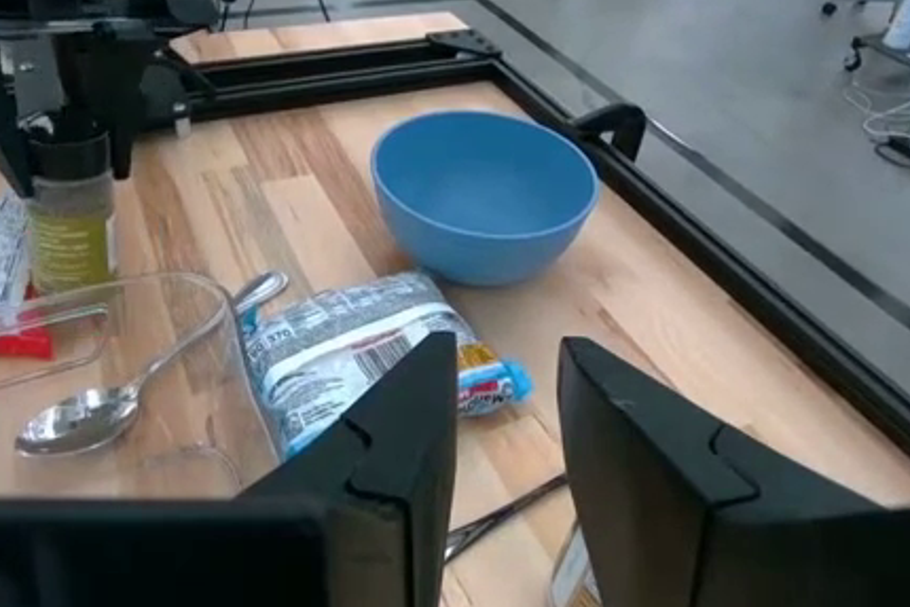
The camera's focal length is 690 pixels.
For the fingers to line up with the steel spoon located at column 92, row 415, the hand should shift 18.9cm left.
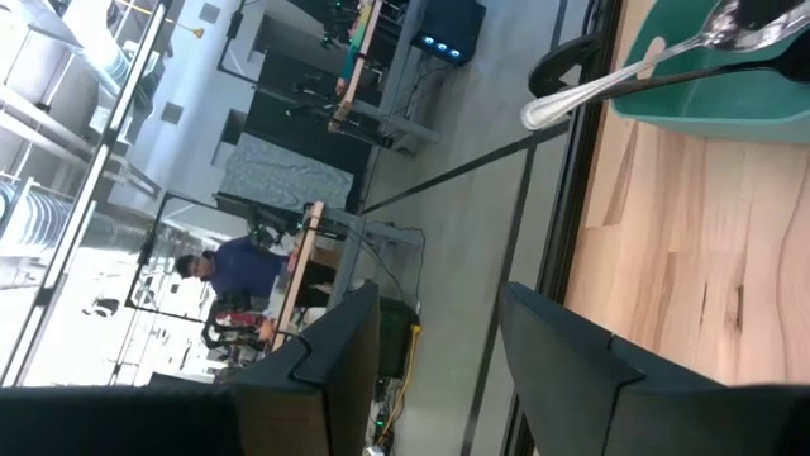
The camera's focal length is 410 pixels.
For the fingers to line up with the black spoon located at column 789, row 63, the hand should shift 21.3cm right.
